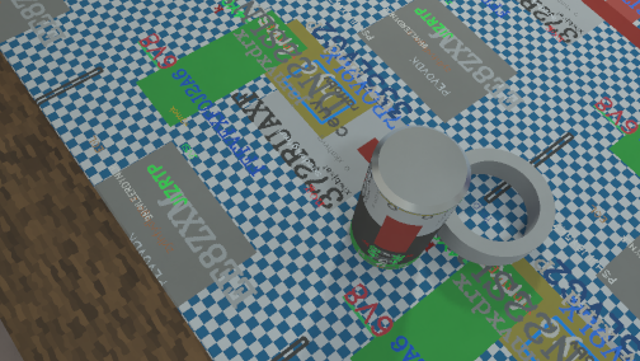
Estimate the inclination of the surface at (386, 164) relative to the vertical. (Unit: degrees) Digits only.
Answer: 90
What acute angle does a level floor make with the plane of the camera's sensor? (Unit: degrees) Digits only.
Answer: 28
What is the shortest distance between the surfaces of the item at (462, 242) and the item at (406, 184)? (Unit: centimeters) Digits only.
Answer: 0.9
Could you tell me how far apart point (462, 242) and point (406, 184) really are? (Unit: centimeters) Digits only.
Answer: 12.0
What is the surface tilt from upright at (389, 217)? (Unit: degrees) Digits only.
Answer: 0
